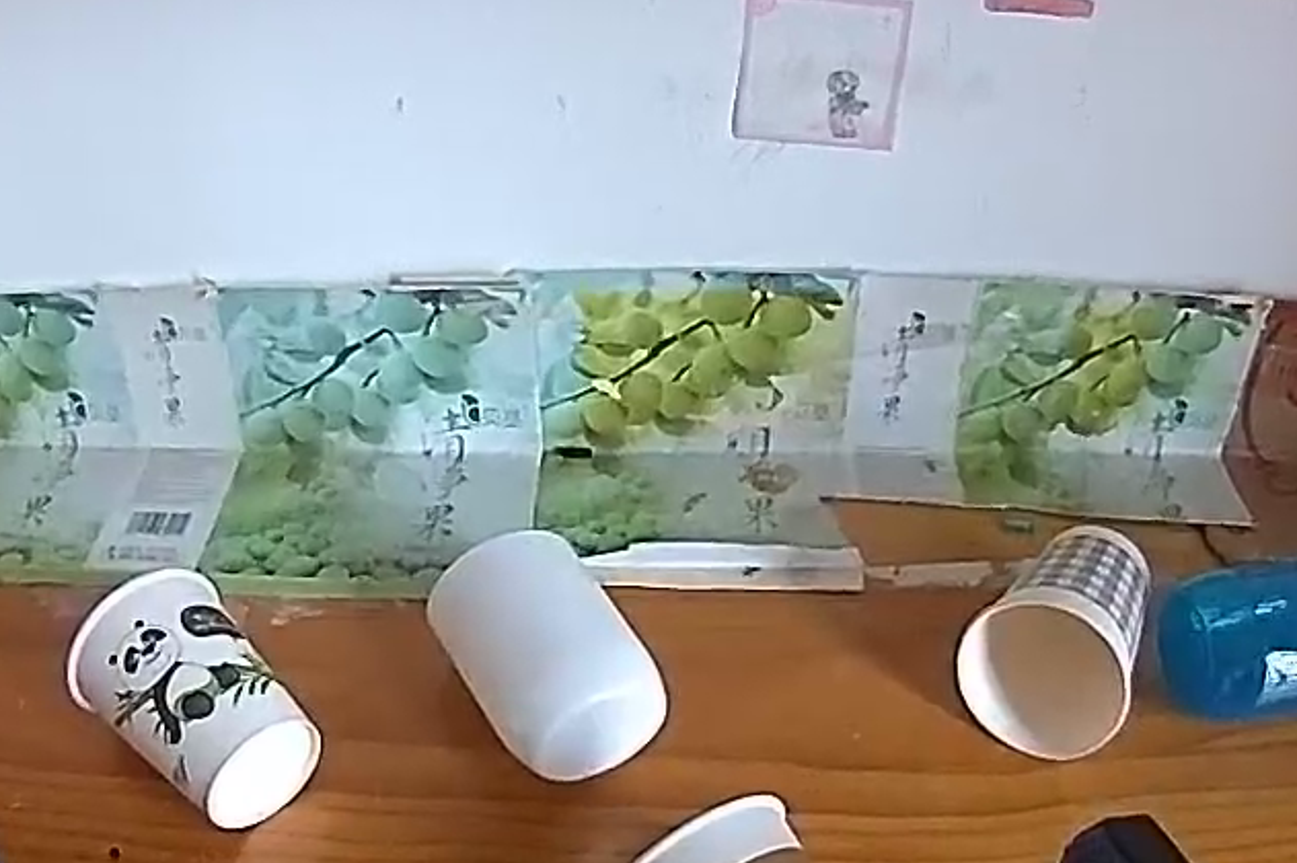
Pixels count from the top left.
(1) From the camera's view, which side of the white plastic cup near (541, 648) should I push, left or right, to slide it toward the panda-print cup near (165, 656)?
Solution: Right
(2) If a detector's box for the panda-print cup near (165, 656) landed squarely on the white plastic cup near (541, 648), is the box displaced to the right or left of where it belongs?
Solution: Right
